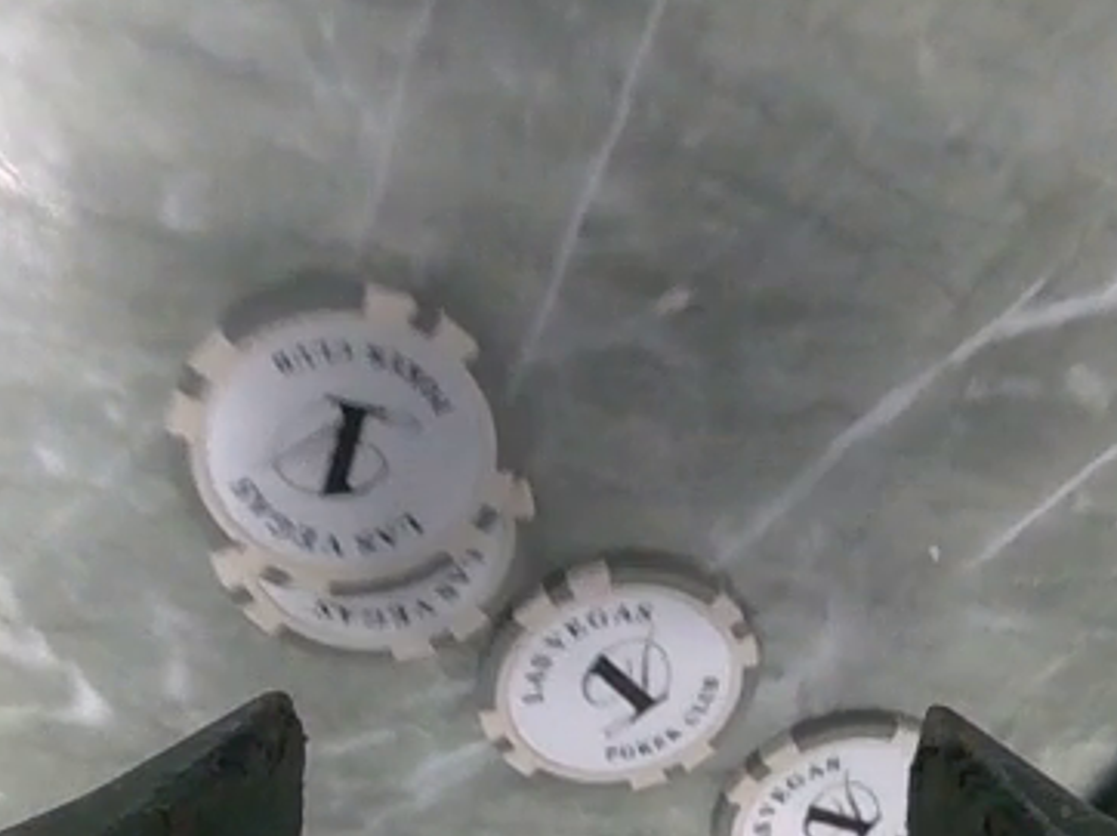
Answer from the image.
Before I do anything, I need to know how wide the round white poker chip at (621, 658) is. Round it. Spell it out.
Four centimetres
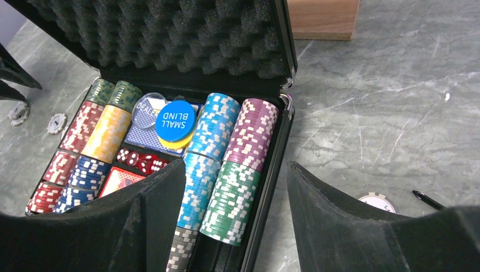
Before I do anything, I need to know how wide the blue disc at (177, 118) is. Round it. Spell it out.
Five centimetres
